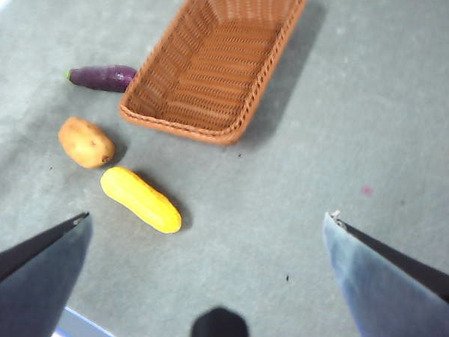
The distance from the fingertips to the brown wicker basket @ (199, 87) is 16.0 in.
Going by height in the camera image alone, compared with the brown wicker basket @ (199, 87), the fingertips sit lower.
